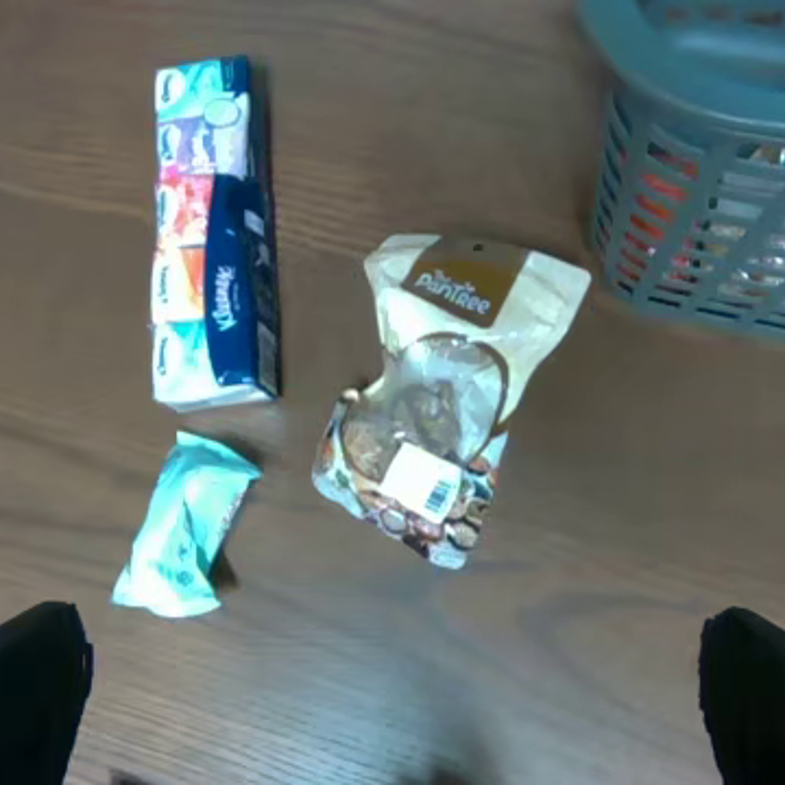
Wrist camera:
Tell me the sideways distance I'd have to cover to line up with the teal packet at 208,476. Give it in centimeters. 11.9 left
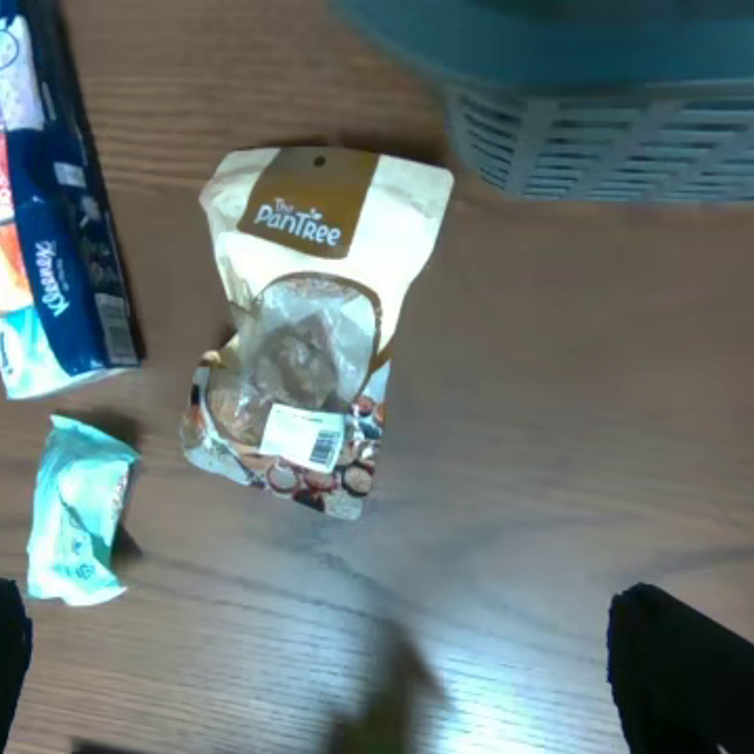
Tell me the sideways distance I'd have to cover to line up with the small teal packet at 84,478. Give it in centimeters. 14.4 left
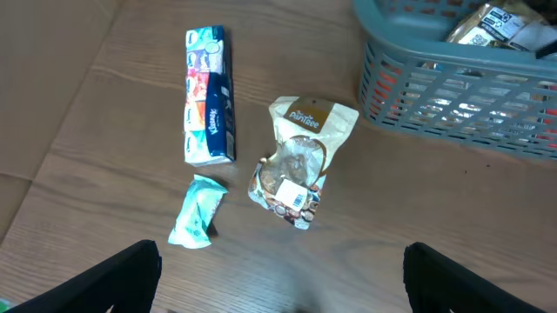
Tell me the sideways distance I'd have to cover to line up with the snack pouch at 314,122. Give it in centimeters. 5.6 right
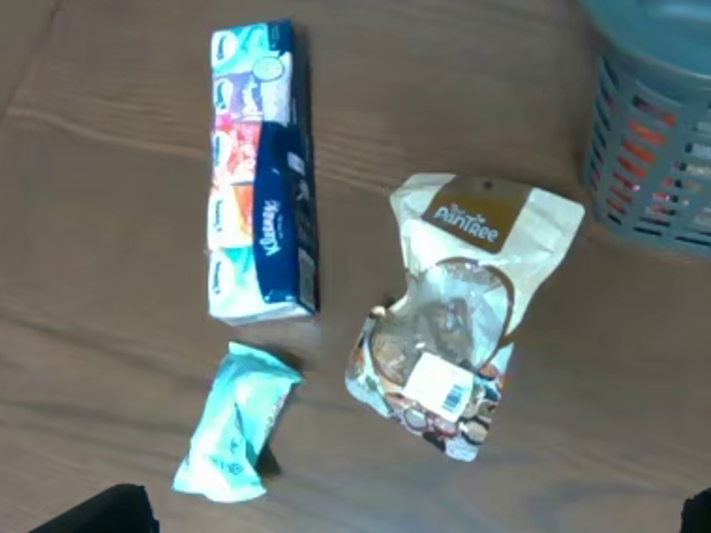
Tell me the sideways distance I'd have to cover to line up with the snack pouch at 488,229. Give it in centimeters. 5.6 right
